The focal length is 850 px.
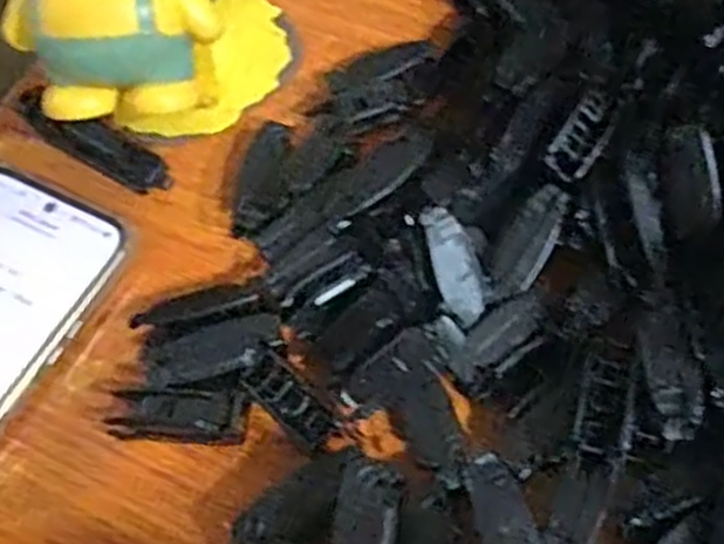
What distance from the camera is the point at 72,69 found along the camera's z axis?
0.955ft

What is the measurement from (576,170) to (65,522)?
0.216 metres

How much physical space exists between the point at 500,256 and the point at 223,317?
104mm

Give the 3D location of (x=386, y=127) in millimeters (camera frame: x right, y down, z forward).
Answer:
(10, -59, 350)

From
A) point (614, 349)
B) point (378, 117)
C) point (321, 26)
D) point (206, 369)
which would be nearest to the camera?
point (614, 349)

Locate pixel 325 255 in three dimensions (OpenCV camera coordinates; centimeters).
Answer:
(-1.3, -0.6, 32.1)

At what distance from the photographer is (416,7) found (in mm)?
400

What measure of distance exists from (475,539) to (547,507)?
0.025 meters

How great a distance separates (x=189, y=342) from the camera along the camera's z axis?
1.029 ft

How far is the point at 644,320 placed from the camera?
0.279 meters

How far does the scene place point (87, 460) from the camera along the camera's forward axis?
315 mm

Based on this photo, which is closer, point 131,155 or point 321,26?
point 131,155

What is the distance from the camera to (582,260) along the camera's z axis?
0.295 metres

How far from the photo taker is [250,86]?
0.384 meters

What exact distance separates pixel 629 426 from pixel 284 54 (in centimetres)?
22.8

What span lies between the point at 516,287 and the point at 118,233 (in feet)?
0.510

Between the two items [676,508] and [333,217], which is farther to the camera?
[333,217]

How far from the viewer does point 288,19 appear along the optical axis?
40.4cm

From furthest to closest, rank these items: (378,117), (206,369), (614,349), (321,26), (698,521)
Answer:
1. (321,26)
2. (378,117)
3. (206,369)
4. (614,349)
5. (698,521)

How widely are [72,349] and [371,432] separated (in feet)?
0.386

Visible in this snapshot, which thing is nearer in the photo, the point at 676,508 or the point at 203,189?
the point at 676,508

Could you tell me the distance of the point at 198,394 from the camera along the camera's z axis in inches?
12.11

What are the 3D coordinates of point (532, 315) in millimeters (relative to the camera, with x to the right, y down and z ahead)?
(60, 15, 295)
